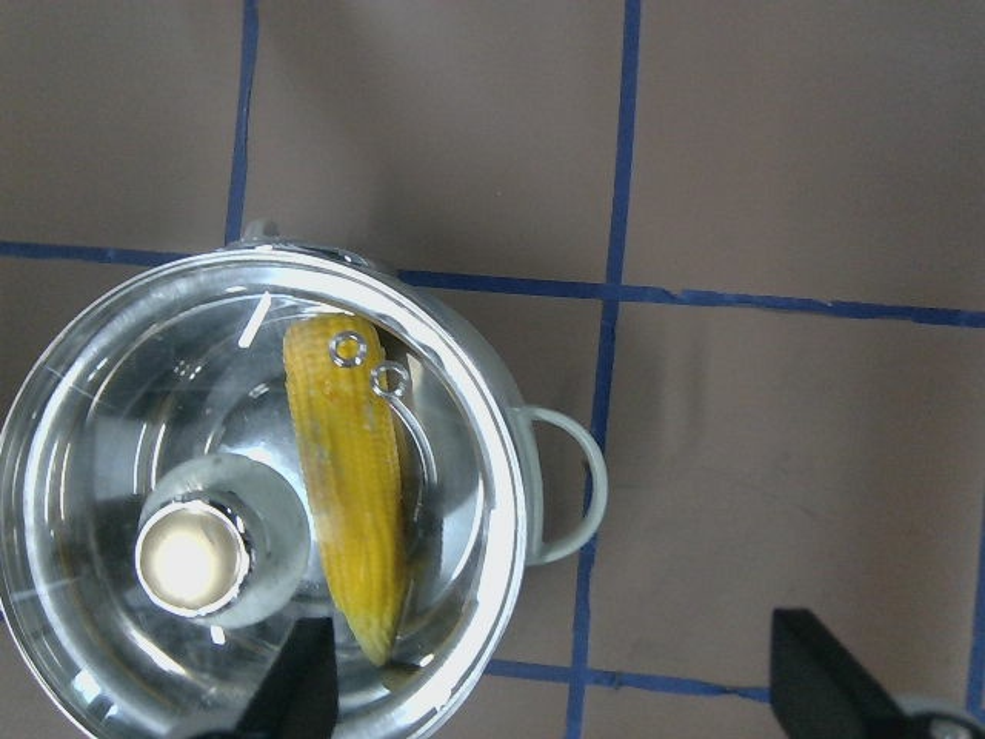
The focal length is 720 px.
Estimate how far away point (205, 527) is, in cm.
25.6
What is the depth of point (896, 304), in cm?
43.1
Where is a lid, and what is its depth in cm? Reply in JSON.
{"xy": [173, 507], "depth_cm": 25.8}
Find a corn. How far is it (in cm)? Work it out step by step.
Pixel: (343, 424)
Endpoints: (326, 314), (380, 664)
Size in pixels = √((380 − 326)² + (664 − 314)²) = 354 px
Real size ≈ 18.1 cm
Distance = focal length × real size ÷ size in pixels = 720 × 18.1 ÷ 354 = 36.8 cm
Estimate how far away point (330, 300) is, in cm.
33.0
